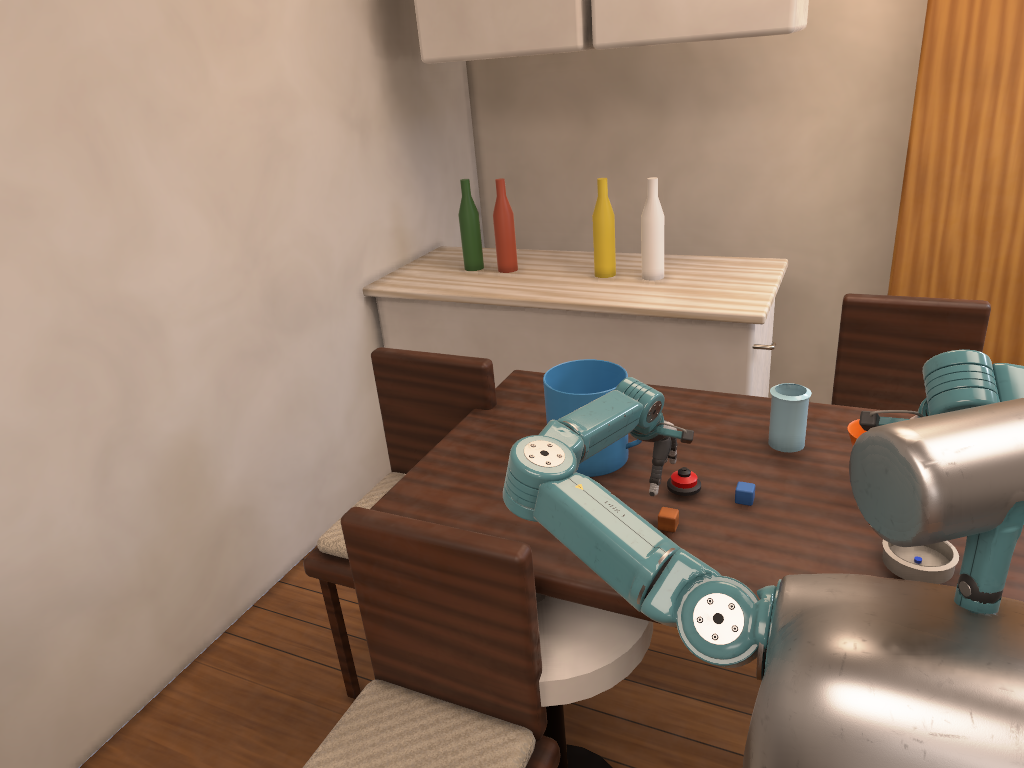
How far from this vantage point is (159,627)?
7.060 ft

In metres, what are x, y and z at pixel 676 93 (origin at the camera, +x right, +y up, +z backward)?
(0.680, 1.201, -3.049)

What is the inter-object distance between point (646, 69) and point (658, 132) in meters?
0.256

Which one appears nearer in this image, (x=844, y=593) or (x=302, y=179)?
(x=844, y=593)

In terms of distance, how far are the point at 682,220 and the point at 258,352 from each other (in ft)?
6.236

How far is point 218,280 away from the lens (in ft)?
7.252

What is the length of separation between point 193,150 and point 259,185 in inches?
10.33

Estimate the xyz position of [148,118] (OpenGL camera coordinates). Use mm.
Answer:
(-956, 698, -1940)

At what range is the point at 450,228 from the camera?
340.8 centimetres

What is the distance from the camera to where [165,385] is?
207.9 cm

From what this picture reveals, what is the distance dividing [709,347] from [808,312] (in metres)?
1.024

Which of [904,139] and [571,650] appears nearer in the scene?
[571,650]

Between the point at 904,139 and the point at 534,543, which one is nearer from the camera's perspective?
the point at 534,543

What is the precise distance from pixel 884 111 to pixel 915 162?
28.2 centimetres

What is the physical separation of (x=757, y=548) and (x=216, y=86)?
190.9 centimetres

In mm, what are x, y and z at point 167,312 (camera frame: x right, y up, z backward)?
(-962, 200, -2059)

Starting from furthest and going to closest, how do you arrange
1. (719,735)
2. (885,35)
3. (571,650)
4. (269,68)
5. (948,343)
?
(885,35)
(269,68)
(948,343)
(719,735)
(571,650)

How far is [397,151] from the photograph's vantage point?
9.728 ft

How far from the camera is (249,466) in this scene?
94.89 inches

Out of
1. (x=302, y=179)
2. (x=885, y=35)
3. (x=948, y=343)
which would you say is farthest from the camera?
(x=885, y=35)

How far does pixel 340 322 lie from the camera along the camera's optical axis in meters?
2.755

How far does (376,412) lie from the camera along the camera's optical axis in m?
3.030

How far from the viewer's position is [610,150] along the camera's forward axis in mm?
3262
